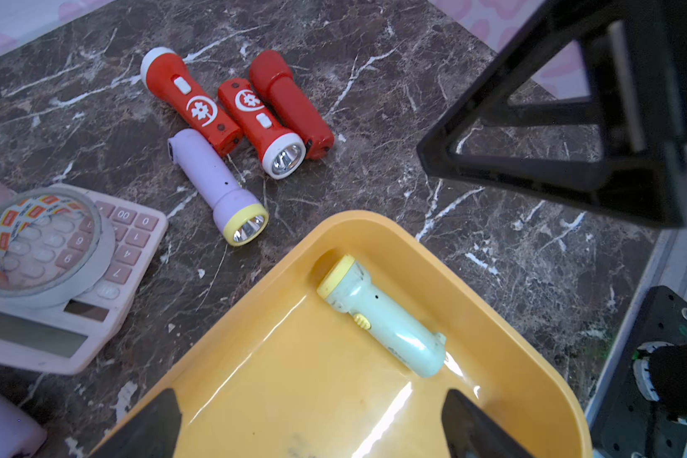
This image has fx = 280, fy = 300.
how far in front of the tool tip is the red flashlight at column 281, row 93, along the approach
282 mm
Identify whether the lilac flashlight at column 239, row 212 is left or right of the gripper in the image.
left
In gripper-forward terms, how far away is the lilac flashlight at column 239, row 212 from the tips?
169 mm
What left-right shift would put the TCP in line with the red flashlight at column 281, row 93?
32 mm to the left
